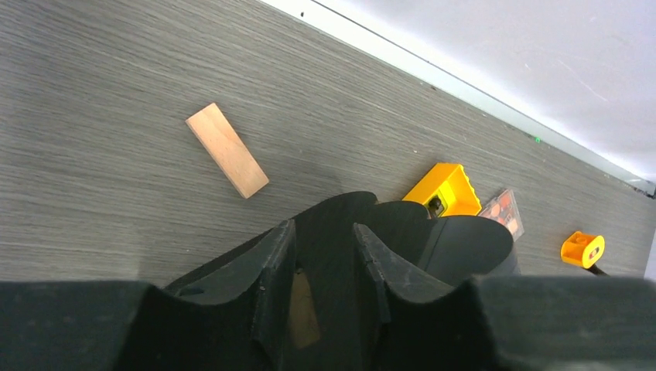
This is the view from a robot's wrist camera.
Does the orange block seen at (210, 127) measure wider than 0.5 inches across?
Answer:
yes
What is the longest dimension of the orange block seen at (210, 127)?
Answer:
approx. 2.9 inches
